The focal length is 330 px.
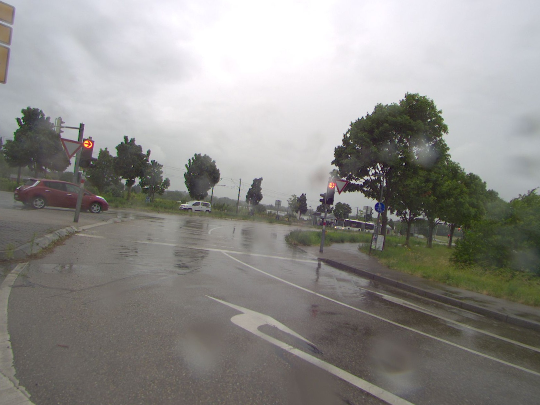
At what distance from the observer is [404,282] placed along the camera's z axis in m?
9.73

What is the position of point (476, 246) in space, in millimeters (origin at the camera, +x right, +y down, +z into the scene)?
(11133, 2300, 17292)

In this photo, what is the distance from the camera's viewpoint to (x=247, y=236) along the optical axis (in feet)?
65.7

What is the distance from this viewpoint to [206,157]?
54.2 m

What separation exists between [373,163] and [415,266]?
9.42 meters

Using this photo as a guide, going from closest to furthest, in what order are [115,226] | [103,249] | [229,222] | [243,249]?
[103,249] → [243,249] → [115,226] → [229,222]

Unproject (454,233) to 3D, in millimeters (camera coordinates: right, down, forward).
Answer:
(23753, 3761, 41571)

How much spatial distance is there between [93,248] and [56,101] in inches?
276

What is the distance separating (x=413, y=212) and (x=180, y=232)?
19.2 meters

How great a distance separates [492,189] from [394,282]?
53247 mm

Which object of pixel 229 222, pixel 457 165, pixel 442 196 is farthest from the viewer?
pixel 457 165

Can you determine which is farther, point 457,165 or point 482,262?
point 457,165

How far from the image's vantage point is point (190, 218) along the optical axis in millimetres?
29237

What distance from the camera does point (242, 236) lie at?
19830 mm

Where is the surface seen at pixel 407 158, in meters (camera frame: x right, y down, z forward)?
(7.96, -2.44, 18.91)

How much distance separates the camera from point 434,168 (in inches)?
778

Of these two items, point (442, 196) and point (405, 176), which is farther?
point (442, 196)

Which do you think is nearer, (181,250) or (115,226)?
(181,250)

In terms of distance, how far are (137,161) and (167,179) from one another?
1982 centimetres

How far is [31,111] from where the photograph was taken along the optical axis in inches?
1646

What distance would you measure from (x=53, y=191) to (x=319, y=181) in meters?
13.9

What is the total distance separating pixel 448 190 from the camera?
87.2 ft

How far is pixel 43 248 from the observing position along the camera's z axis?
7.65 meters
